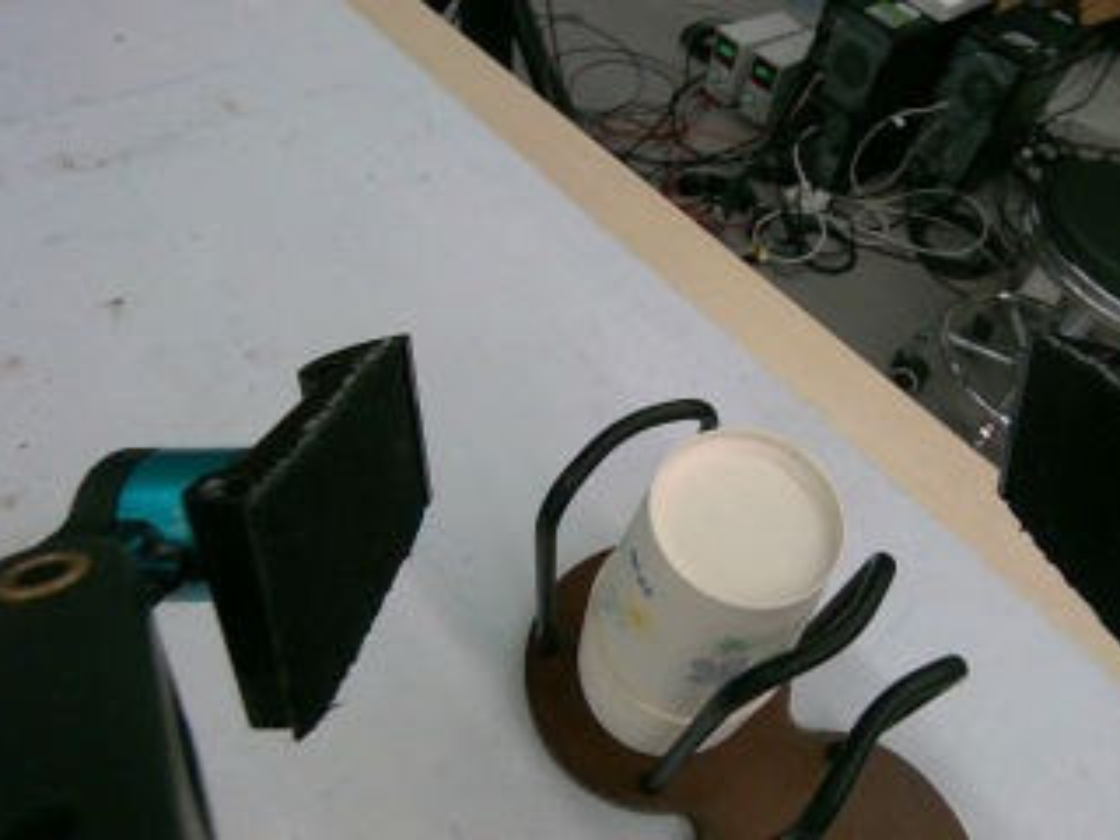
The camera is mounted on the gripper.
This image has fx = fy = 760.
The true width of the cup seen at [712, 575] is 5 cm.
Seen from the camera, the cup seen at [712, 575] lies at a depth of 19 cm.
